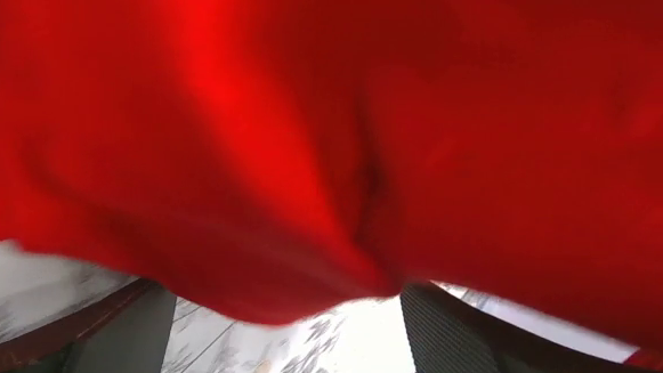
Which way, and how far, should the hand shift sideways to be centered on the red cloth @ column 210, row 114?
Roughly 1.3 cm to the left for the red cloth @ column 210, row 114.
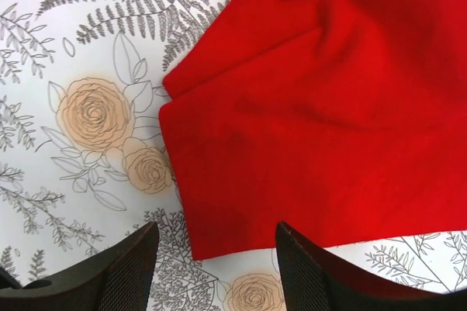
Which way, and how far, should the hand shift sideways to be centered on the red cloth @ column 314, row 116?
Roughly 5.2 cm to the right for the red cloth @ column 314, row 116.
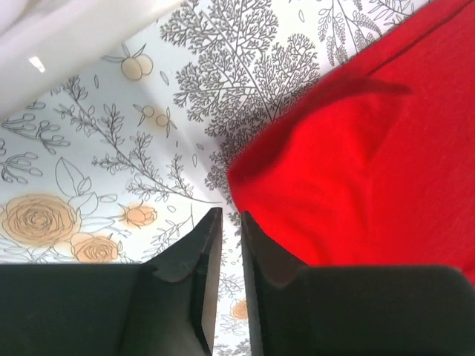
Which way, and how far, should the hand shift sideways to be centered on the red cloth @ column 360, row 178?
Roughly 10.7 cm to the right for the red cloth @ column 360, row 178.
